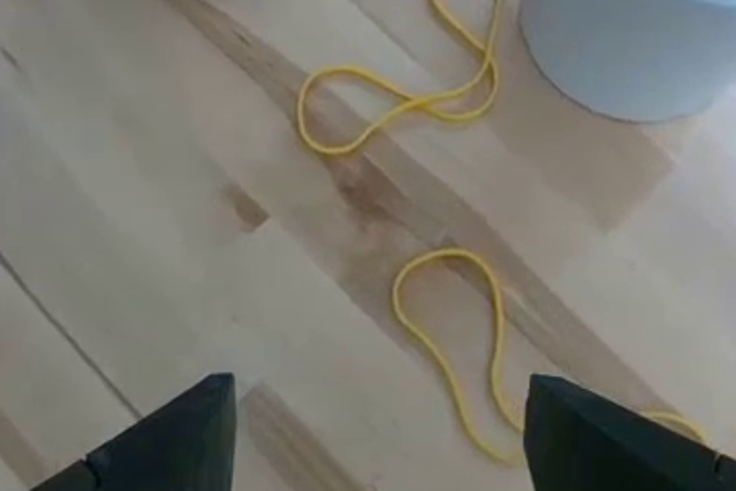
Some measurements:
<question>The white pot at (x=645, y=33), left or right of the fingertips, and how much, in mm? A rough figure will do. Use signs: + is left.</question>
<answer>-93</answer>
<question>please estimate depth for the white pot
Measure in mm. A rough figure will do.</question>
<answer>218</answer>
